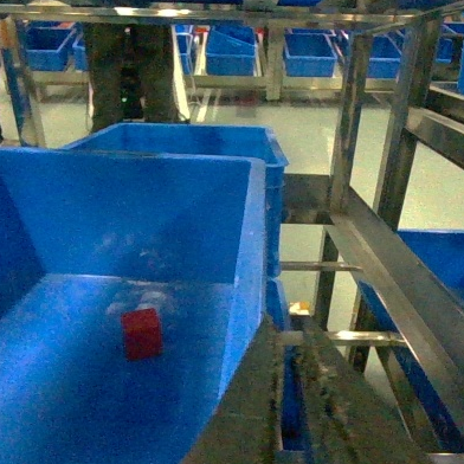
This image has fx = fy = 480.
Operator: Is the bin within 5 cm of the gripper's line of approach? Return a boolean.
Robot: False
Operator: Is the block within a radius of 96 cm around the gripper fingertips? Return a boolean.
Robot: True
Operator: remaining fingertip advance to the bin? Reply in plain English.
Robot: 18.4 cm or so.
